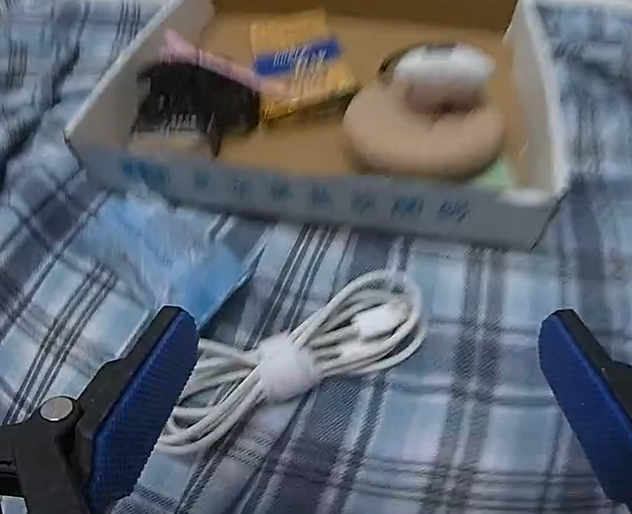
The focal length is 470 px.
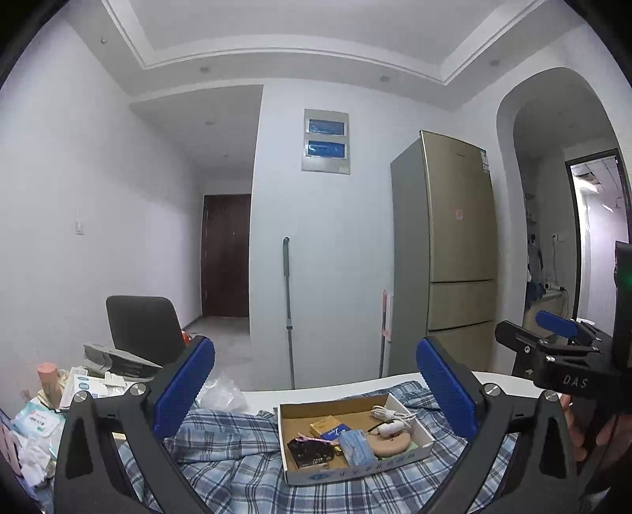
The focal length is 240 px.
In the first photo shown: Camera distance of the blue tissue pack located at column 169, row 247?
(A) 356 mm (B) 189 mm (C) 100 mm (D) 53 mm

B

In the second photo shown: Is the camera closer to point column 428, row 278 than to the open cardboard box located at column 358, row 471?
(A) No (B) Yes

A

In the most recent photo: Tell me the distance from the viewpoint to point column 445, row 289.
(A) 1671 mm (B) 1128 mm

B

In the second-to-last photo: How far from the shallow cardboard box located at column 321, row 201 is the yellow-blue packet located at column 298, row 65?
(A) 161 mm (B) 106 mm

B

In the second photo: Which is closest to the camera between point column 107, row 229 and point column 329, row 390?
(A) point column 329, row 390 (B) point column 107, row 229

A

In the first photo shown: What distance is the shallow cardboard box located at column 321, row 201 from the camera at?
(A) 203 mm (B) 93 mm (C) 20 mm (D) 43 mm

A

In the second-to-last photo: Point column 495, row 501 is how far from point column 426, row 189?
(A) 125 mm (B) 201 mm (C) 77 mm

A

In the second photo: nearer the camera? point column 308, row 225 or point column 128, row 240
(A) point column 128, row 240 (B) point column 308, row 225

B

